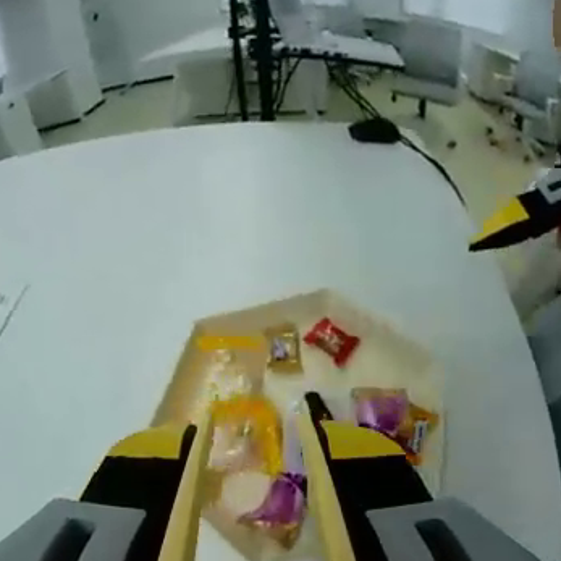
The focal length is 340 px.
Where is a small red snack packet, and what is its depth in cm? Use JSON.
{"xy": [327, 337], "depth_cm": 26.9}
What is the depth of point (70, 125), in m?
3.339
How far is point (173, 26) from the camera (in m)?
3.314
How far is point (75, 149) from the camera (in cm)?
67.8
